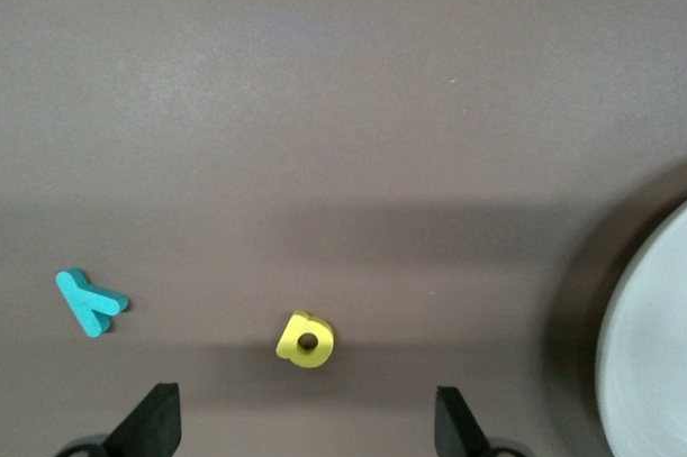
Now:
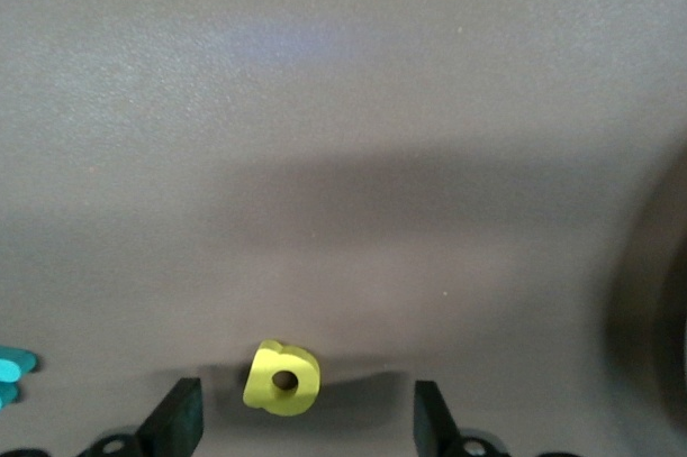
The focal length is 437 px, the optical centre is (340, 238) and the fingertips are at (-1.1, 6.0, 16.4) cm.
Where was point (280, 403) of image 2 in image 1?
[302, 357]
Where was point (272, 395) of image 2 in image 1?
[297, 351]
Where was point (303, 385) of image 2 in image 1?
[321, 346]
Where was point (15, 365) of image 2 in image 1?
[116, 303]
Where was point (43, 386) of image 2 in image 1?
[129, 323]
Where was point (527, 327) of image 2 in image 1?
[489, 328]
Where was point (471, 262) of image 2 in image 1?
[453, 277]
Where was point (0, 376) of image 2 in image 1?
[104, 310]
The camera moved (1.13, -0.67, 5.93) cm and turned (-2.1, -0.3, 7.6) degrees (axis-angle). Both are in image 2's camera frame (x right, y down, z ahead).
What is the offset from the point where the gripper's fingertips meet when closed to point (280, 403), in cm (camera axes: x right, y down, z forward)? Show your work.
Same point in image 1: (302, 357)
Lens distortion: small
Without the rotation = (302, 357) rotated by (2.1, 0.3, -7.6) degrees = (320, 344)
Shift in y = 344 - 403 = -59 px
Pixels from centre = 344 - 238 = 106 px
Depth = (focal length * move down - pixels from centre * move ahead) / shift = (437 * (-0.67) - 106 * 5.93) / (-59) = (-292.79 - 628.58) / (-59) = -921.37 / (-59) = 15.6 cm
Right of the camera = (x - centre x) * depth / focal length = (280 - 340) * 15.6 / 437 = -2.1 cm
Down from the camera = (y - centre y) * depth / focal length = (403 - 238) * 15.6 / 437 = 5.9 cm
From the fingertips = (right, down, depth) - fingertips = (-2.1, 5.9, 15.6) - (-1.1, 6.0, 16.4) = (-1.0, -0.1, -0.8) cm
Between the fingers? yes
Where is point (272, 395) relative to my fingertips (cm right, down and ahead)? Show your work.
Same point in image 1: (297, 351)
Lens distortion: small
Without the rotation = (297, 351) rotated by (2.1, 0.3, -7.6) degrees = (314, 339)
Shift in y = 339 - 395 = -56 px
Pixels from centre = 339 - 238 = 101 px
Depth = (focal length * move down - pixels from centre * move ahead) / shift = (437 * (-0.67) - 101 * 5.93) / (-56) = (-292.79 - 598.93) / (-56) = -891.72 / (-56) = 15.9 cm
Right of the camera = (x - centre x) * depth / focal length = (272 - 340) * 15.9 / 437 = -2.5 cm
Down from the camera = (y - centre y) * depth / focal length = (395 - 238) * 15.9 / 437 = 5.7 cm
From the fingertips = (right, down, depth) - fingertips = (-2.5, 5.7, 15.9) - (-1.1, 6.0, 16.4) = (-1.4, -0.3, -0.5) cm
Between the fingers? yes
